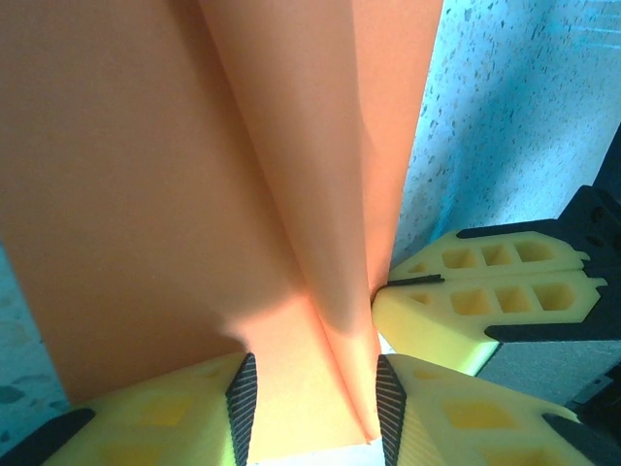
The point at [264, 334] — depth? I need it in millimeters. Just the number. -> 93
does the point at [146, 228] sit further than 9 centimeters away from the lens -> no
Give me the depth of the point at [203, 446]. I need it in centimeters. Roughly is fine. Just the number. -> 6
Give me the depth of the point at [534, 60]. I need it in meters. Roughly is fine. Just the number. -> 0.16
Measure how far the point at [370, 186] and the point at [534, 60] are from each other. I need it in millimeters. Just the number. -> 118
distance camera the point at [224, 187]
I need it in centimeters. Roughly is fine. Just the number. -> 7
